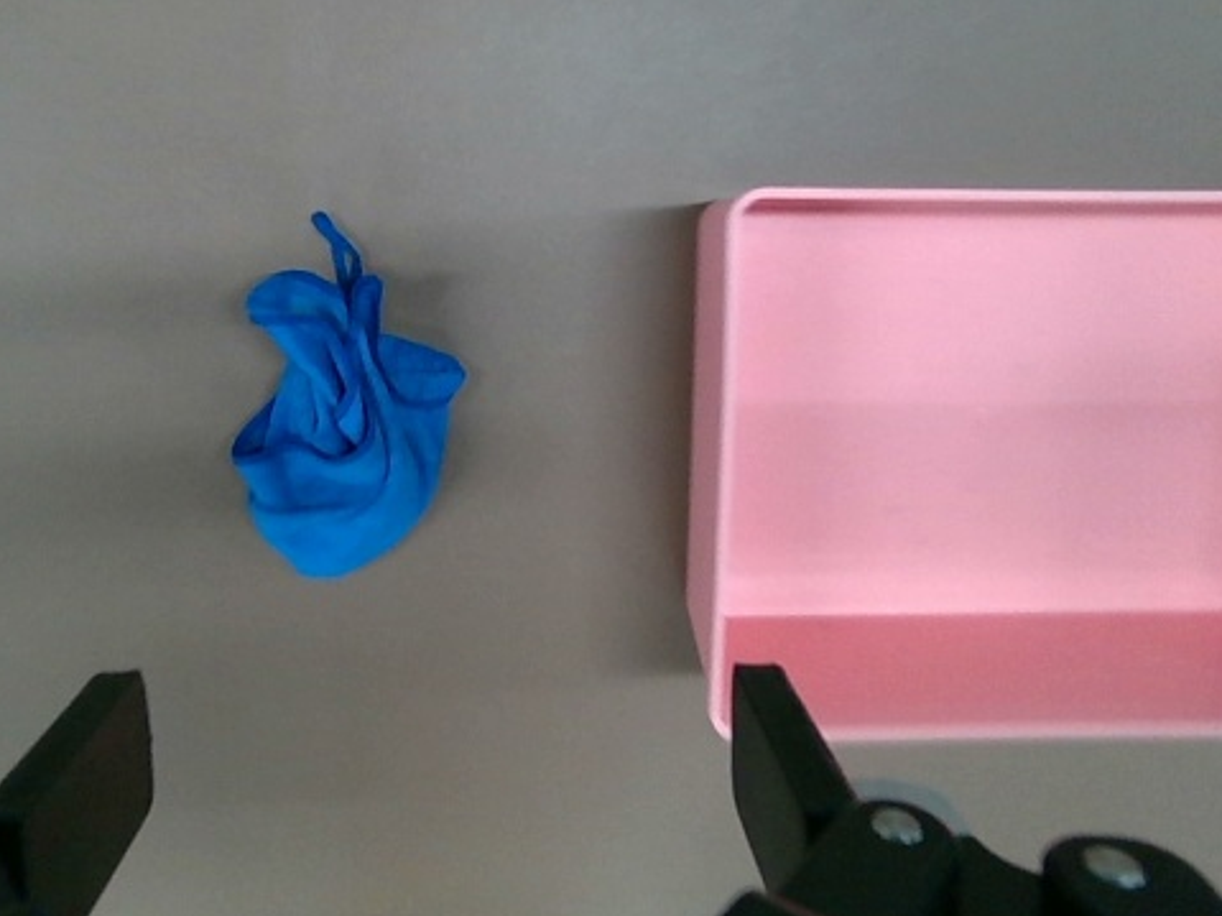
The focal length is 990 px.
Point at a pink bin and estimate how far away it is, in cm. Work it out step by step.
Position in the image: (1006, 424)
Opposite edges: (1002, 192), (1002, 736)
Apparent size = 736 − 192 = 544 px
Real size ≈ 25.7 cm
Distance from the camera = focal length × real size / apparent size = 990 × 25.7 / 544 = 46.8 cm
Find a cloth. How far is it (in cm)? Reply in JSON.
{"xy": [338, 460], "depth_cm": 46.2}
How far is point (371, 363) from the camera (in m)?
0.455
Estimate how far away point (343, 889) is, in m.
0.552
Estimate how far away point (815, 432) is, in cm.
50.9
